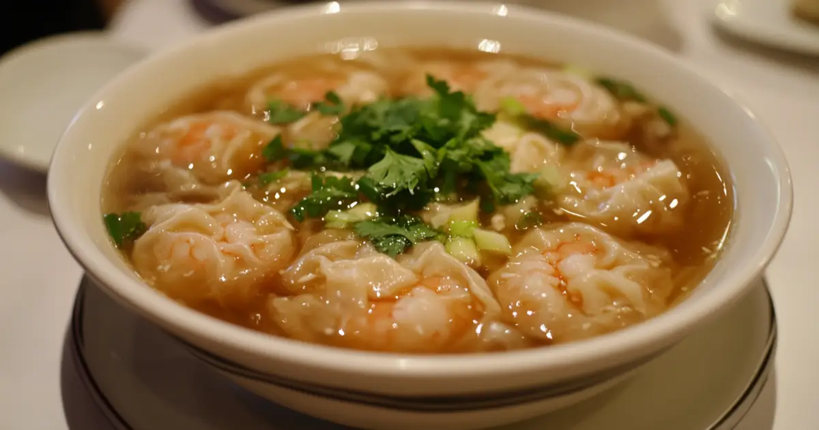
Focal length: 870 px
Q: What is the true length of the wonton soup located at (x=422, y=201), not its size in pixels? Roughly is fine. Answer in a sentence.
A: The overall length of the wonton soup located at (x=422, y=201) works out to 161 mm.
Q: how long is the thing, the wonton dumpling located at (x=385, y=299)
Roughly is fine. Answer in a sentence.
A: The longest side of the wonton dumpling located at (x=385, y=299) is approximately 56 mm.
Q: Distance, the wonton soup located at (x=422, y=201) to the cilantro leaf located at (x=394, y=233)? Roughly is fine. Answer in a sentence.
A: The estimated distance from the cilantro leaf located at (x=394, y=233) to the wonton soup located at (x=422, y=201) is 13 mm.
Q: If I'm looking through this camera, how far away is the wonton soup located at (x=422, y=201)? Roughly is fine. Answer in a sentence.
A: The scene depth at the wonton soup located at (x=422, y=201) is 221 mm.
